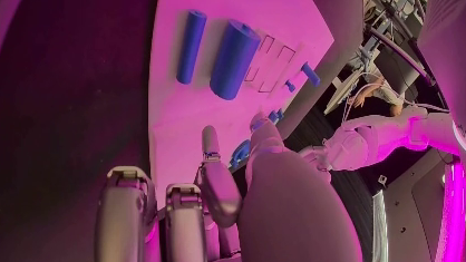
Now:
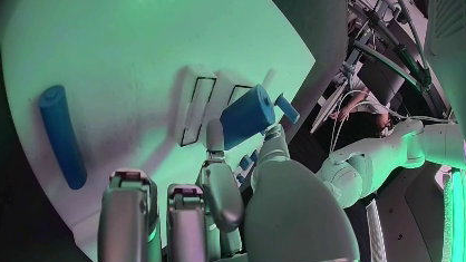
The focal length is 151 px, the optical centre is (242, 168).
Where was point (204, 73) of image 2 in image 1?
[268, 33]
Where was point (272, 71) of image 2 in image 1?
[302, 43]
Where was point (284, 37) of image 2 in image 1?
[313, 19]
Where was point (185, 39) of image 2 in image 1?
[261, 10]
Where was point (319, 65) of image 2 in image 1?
[337, 44]
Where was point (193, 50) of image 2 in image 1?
[263, 18]
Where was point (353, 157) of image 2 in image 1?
[361, 127]
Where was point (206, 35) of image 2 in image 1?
[271, 10]
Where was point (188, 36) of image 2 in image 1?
[263, 8]
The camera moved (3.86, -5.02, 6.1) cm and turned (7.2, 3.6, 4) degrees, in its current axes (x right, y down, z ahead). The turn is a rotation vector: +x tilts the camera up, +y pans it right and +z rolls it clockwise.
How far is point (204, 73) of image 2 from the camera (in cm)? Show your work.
Match in image 1: (268, 33)
Lens distortion: too large to triangulate
Estimated depth ≈ 9.7 cm
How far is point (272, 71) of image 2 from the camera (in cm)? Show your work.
Match in image 1: (302, 43)
Lens distortion: too large to triangulate
Estimated depth ≈ 17.7 cm
